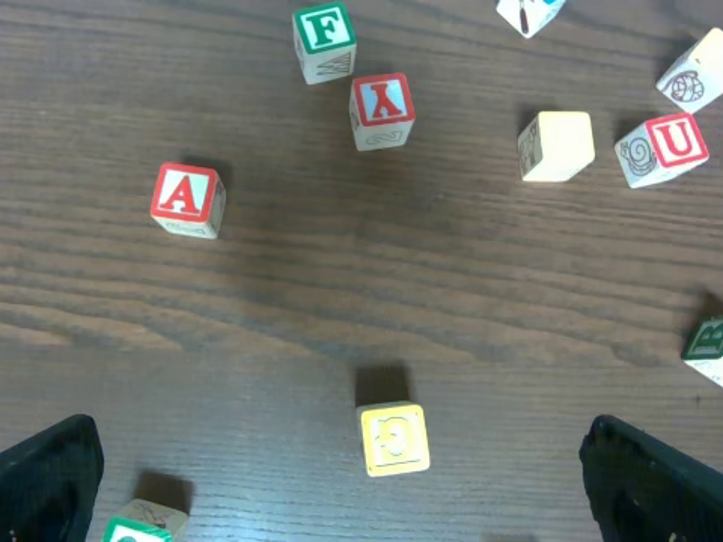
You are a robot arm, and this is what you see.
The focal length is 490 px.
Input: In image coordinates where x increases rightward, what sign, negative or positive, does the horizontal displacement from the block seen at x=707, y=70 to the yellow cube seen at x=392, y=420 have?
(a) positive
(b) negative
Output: b
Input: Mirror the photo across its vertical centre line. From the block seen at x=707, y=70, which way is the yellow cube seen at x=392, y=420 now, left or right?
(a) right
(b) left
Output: a
